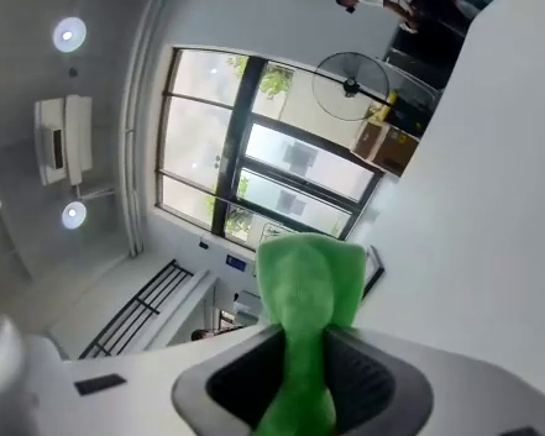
range to the cloth seen at 303,325 = 0.09 m.
point 394,256 depth from viewpoint = 0.32 m.
camera range to point 235,290 = 4.46 m.
